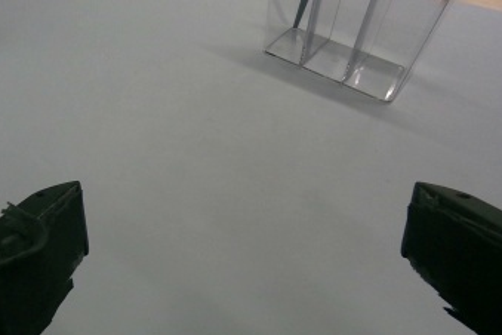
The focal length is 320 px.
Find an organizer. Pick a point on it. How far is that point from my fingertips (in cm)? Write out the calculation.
Where the fingertips would meet: at (238, 196), depth ≈ 11.2 cm
Organizer: at (356, 40), depth ≈ 24.8 cm
Forward = object depth - fingertip depth = 24.8 - 11.2 = 13.6 cm
Right of the fingertips ≈ 10.2 cm
Down from the fingertips ≈ -11.2 cm
Distance = √(forward² + right² + down²) = √(13.6² + 10.2² + (-11.2)²) = 20.4 cm
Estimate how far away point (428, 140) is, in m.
0.244
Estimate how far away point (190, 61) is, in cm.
31.0
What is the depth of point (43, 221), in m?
0.069
